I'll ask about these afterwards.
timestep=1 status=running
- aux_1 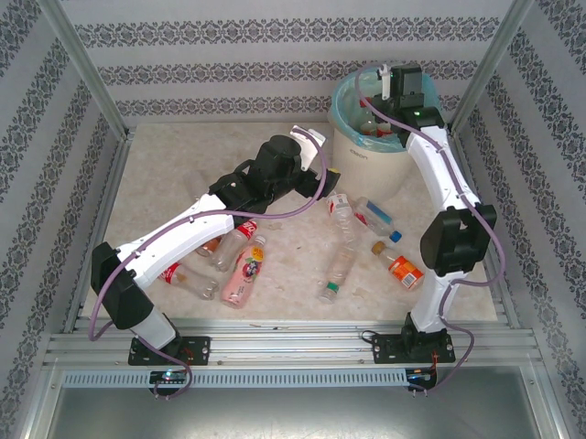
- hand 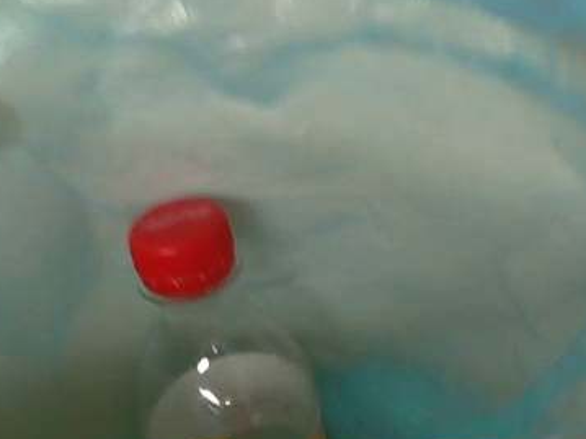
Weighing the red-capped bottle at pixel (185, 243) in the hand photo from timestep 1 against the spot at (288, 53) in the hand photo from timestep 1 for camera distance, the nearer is the spot at (288, 53) in the hand photo from timestep 1.
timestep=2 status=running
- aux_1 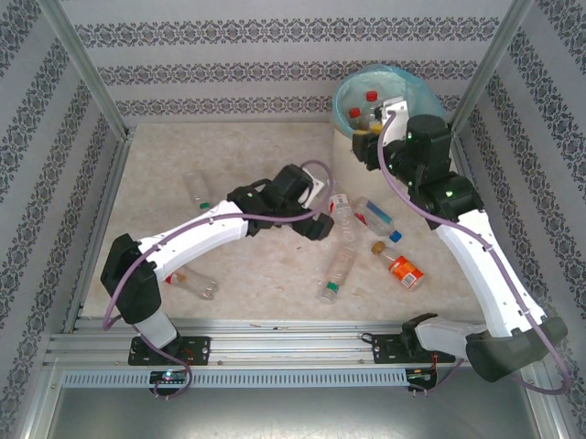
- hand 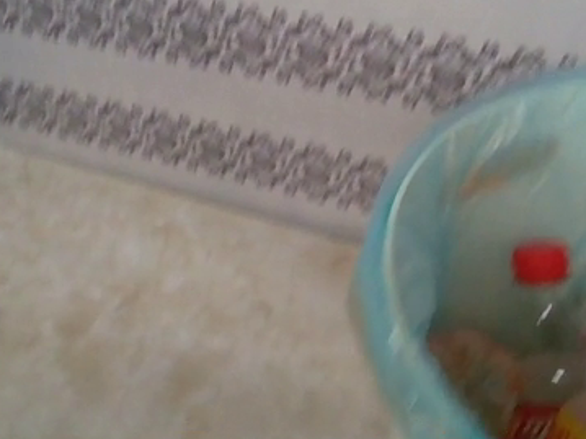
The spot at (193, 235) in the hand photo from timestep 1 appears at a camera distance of 17.8 centimeters.
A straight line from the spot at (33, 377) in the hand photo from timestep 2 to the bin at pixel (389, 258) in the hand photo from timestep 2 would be 44.2 centimeters long.
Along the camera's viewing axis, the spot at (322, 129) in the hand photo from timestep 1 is 16.3 centimeters out.
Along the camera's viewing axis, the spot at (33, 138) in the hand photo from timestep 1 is 15.2 centimeters out.
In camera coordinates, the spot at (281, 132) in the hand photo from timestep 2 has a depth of 63.5 centimeters.
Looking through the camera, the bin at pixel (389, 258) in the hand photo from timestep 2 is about 24.4 centimeters away.
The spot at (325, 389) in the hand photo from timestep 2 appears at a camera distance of 54.5 centimeters.
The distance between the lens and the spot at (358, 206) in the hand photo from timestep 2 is 65.4 centimeters.
